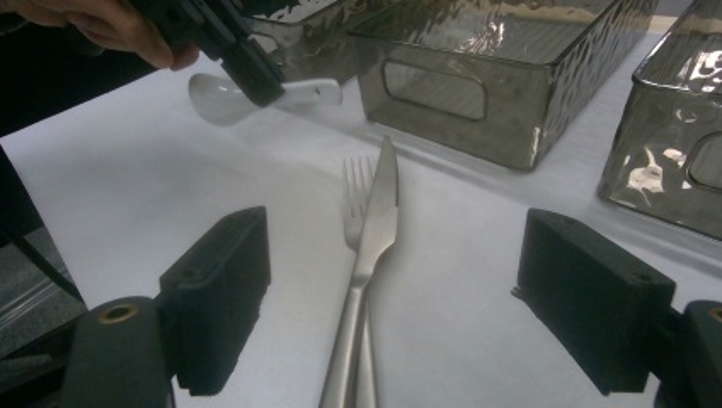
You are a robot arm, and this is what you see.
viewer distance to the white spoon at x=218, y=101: 11 inches.
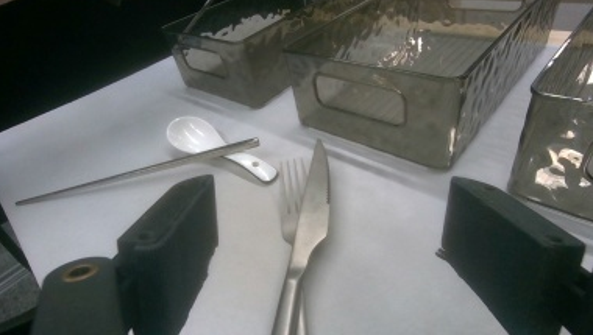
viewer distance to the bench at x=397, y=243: 8 inches.
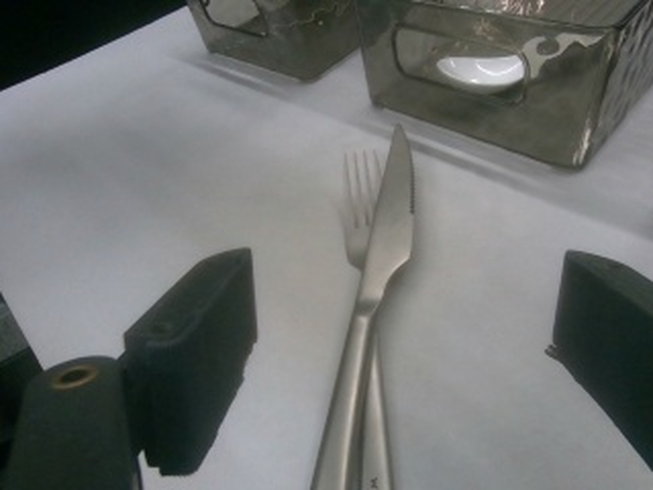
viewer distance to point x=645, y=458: 3 inches.
